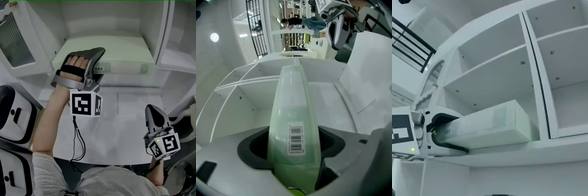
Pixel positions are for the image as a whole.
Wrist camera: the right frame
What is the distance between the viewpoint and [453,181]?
418 mm

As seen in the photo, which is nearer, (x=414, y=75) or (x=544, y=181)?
(x=544, y=181)

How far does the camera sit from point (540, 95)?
0.854 ft

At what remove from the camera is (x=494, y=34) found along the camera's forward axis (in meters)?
0.675

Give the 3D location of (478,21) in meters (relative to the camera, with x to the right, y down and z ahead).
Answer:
(-0.180, -1.212, 1.904)

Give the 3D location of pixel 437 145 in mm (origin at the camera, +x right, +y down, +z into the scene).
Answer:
(-114, 97, 243)

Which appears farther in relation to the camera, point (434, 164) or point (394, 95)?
point (394, 95)

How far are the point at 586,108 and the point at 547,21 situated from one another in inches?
17.90

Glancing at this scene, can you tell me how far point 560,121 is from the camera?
0.426 meters

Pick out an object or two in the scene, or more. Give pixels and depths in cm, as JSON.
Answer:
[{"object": "box", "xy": [485, 124], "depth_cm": 21.8}]

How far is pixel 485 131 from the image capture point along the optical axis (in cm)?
21.0

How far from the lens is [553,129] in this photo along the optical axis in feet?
0.662

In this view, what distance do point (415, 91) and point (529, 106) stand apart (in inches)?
75.84

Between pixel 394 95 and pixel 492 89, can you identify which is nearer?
pixel 492 89

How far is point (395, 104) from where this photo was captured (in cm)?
218.8

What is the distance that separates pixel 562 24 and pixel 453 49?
23.63 inches

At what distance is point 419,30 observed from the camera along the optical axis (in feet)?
10.469

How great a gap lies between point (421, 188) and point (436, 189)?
0.056 meters
